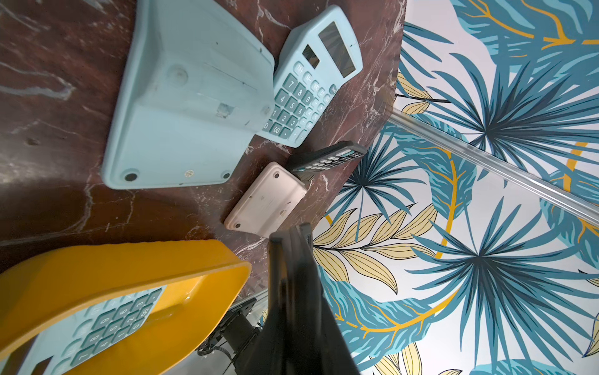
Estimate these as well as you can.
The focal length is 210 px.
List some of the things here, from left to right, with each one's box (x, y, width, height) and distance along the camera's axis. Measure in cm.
- yellow plastic bin: [0, 240, 251, 135]; 33.0 cm
- light blue calculator: [9, 285, 158, 90]; 18.3 cm
- light blue calculator: [258, 5, 105, 143]; 23.7 cm
- black calculator: [285, 141, 82, 41]; 34.5 cm

